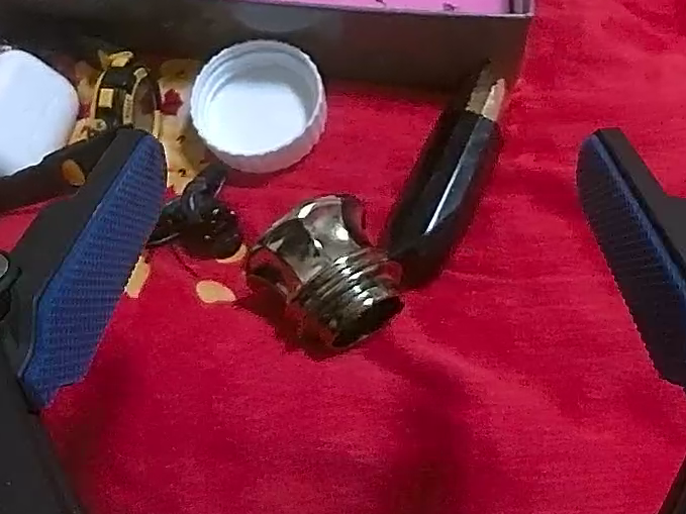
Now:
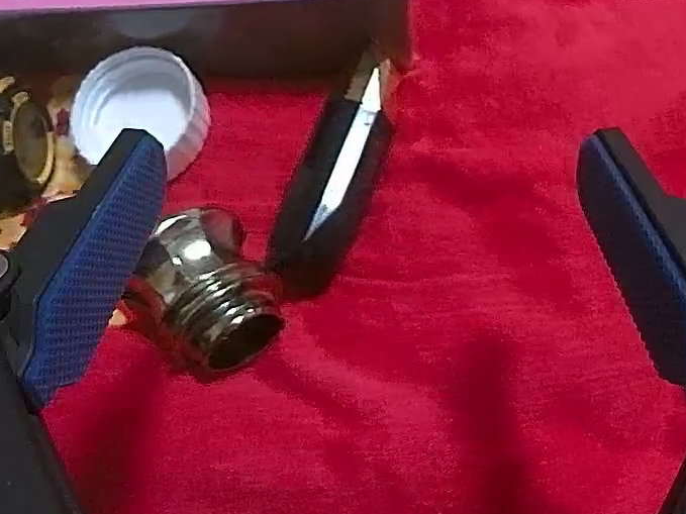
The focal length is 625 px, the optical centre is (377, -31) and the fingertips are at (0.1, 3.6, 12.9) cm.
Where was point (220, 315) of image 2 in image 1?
[353, 296]
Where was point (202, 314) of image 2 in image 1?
[337, 294]
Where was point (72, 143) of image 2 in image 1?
[183, 123]
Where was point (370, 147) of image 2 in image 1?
[485, 156]
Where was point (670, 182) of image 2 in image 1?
out of view
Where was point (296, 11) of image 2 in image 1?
[413, 25]
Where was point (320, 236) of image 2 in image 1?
[439, 232]
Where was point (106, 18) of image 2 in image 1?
[222, 8]
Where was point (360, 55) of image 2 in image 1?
[478, 72]
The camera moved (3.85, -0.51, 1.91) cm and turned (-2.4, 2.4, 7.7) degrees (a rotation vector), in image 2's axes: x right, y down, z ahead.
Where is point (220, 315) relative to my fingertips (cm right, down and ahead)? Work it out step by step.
Match in image 1: (353, 296)
Lens distortion: too large to triangulate
Depth by eye: about 13.5 cm
Right of the camera: about -3.9 cm
Down from the camera: about 8.6 cm
Offset = (right, down, depth) - fingertips = (-3.9, 8.6, 13.5) - (0.1, 3.6, 12.9) = (-4.0, 5.0, 0.6) cm
Between the fingers? no
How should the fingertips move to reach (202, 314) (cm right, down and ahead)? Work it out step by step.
Match in image 1: (337, 294)
Lens distortion: too large to triangulate
Depth by eye: about 13.5 cm
Right of the camera: about -4.4 cm
Down from the camera: about 8.7 cm
Offset = (right, down, depth) - fingertips = (-4.4, 8.7, 13.5) - (0.1, 3.6, 12.9) = (-4.5, 5.1, 0.6) cm
Between the fingers? no
